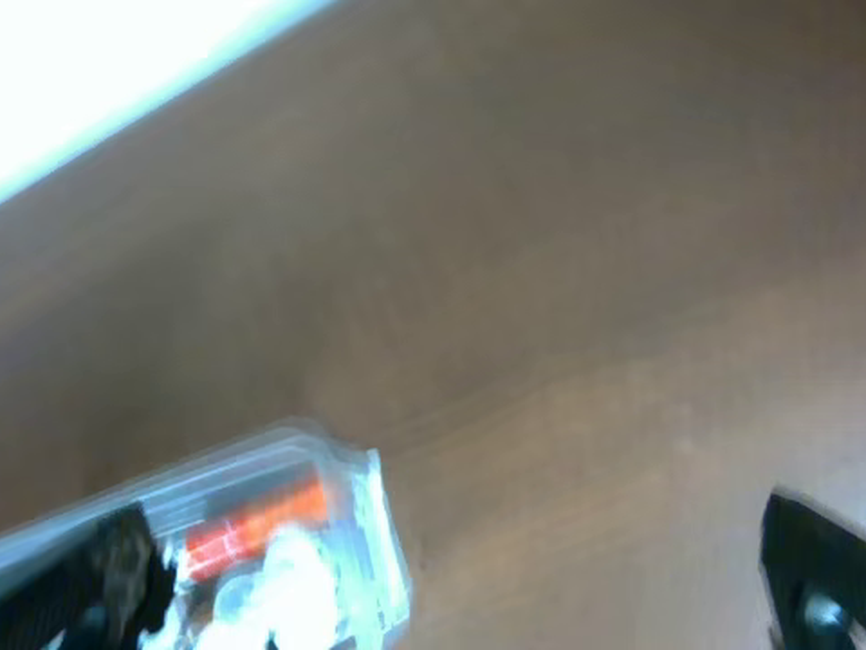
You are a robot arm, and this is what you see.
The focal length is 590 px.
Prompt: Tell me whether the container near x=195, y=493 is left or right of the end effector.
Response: Left

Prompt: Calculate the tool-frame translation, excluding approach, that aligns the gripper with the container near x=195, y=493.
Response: Left by 0.181 meters and down by 0.228 meters

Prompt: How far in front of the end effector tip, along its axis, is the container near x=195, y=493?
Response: Roughly 0.273 meters

